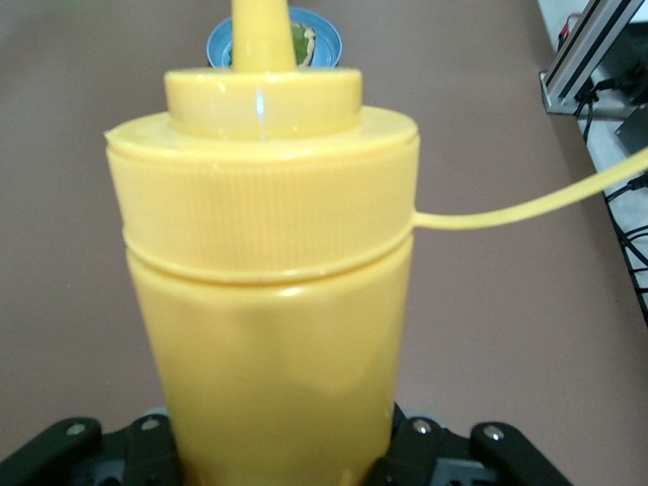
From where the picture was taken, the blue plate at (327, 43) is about 59.1 centimetres away.
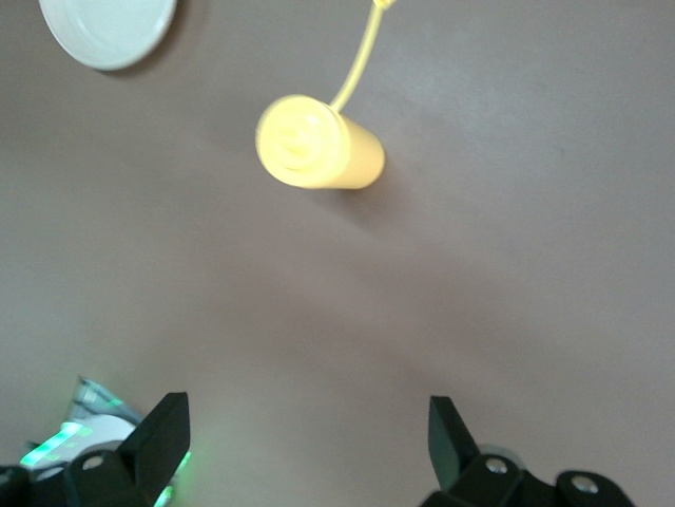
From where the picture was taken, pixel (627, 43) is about 35.3 centimetres away.
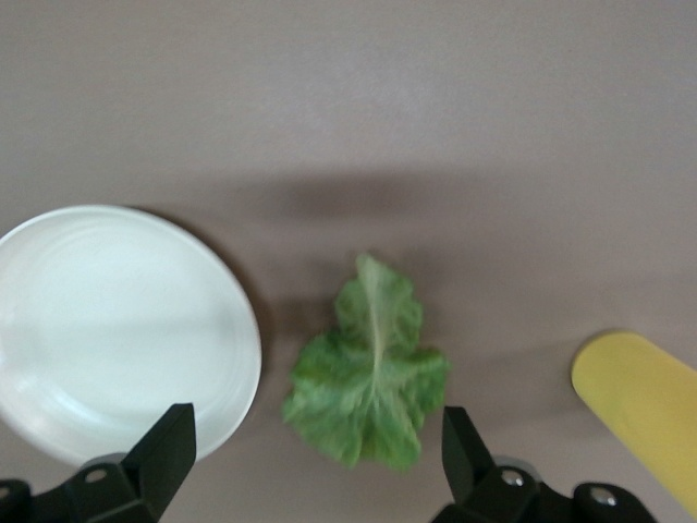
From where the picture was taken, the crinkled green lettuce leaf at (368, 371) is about 30.2 centimetres away.
